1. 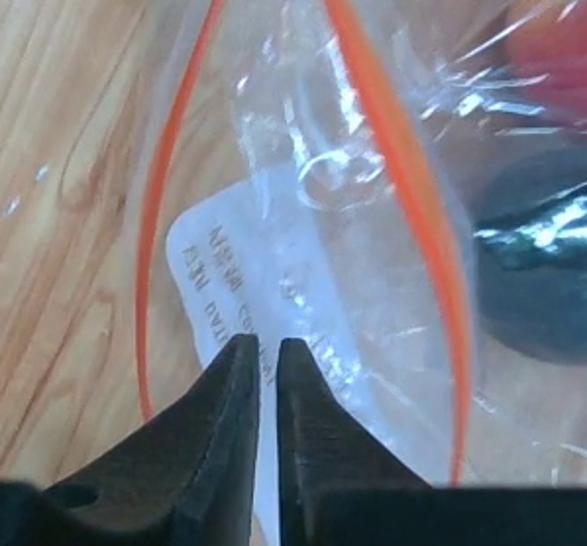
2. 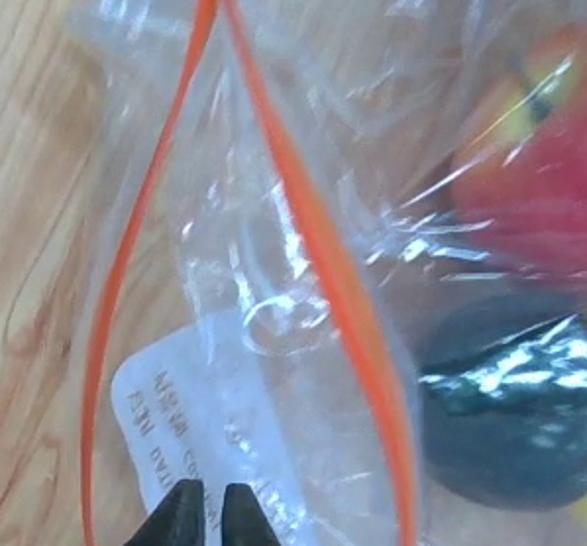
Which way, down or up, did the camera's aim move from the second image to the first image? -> down
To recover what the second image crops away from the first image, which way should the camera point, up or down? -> down
